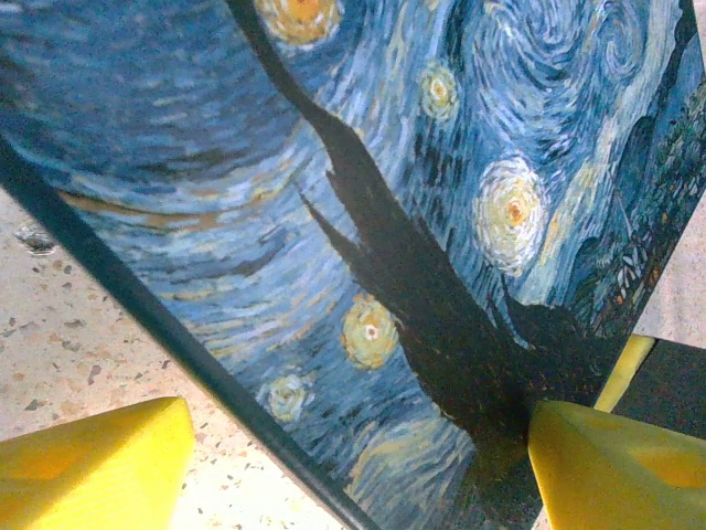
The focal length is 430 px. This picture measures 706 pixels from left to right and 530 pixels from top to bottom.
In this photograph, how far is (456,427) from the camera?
0.08m

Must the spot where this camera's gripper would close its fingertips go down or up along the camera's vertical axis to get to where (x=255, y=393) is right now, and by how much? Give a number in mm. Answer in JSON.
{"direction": "up", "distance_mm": 17}

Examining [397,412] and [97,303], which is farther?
[97,303]

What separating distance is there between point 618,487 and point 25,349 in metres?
0.12

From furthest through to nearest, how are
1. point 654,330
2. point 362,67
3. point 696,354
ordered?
1. point 654,330
2. point 696,354
3. point 362,67

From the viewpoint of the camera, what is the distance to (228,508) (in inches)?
5.20

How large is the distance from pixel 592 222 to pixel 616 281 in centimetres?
2.0

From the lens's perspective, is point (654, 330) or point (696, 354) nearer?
point (696, 354)

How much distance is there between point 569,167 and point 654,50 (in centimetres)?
5.1

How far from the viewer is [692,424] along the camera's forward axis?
5.22 inches

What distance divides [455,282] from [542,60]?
5.1 centimetres

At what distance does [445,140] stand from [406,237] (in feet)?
0.06

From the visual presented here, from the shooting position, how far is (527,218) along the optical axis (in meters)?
0.09

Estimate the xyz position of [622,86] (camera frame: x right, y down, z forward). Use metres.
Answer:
(0.067, -0.044, 0.106)

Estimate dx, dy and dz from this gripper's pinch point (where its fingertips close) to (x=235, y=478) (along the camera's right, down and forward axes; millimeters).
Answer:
(-38, 33, 40)

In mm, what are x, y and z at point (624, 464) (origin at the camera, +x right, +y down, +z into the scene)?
(41, 30, 64)

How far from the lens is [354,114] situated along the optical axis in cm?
6.3

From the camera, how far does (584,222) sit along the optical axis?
10.1 cm

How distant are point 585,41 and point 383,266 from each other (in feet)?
0.24

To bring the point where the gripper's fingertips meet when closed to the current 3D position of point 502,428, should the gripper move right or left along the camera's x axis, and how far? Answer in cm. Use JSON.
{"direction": "right", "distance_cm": 2.9}

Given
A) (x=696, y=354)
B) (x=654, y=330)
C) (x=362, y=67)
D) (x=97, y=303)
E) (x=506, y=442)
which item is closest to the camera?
(x=362, y=67)

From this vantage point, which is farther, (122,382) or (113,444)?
(122,382)

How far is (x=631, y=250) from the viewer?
0.377ft

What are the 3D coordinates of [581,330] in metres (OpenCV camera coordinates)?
(0.056, 0.016, 0.104)

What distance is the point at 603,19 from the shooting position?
0.323ft

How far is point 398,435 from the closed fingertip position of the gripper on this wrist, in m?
0.02

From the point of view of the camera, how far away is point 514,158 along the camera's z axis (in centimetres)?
8.5
